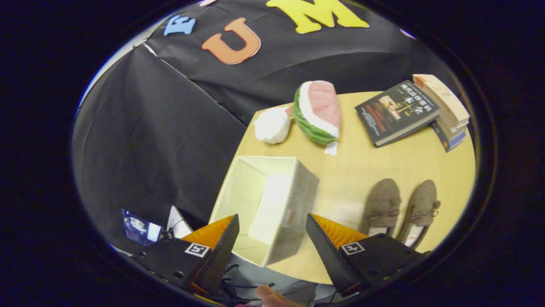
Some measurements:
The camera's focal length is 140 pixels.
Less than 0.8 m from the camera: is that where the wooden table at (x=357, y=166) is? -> yes
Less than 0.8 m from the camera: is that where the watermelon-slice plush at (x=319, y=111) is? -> yes
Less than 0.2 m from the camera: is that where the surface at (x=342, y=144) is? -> no
